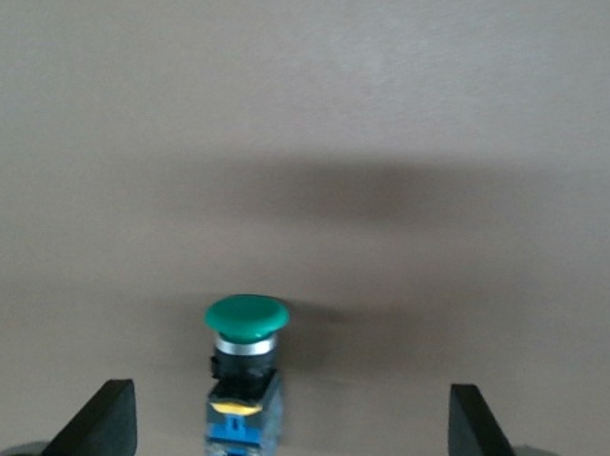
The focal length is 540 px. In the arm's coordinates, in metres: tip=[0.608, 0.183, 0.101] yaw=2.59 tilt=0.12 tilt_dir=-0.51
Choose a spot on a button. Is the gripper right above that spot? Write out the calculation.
Button: pixel (242, 383)
Going straight down, the gripper lands at: (333, 297)
Offset right in the image ≈ -0.038 m
Offset up in the image ≈ -0.033 m
Image right, in the arm's axes = (cos(yaw), sin(yaw)) = (cos(2.59), sin(2.59)) = (-0.852, 0.524)
Image up, in the arm's axes = (-sin(yaw), cos(yaw)) = (-0.524, -0.852)
Move = offset right * image right + offset up * image up = -0.038 * (-0.852, 0.524) + (-0.033) * (-0.524, -0.852) = (0.050, 0.008) m
New position = tip + move = (0.608, 0.183) + (0.050, 0.008) = (0.658, 0.191) m
Length of the move = sqrt(0.050^2 + 0.008^2) = 0.051 m
Lined up (within 0.02 m)? 0.051 >= 0.02, so no
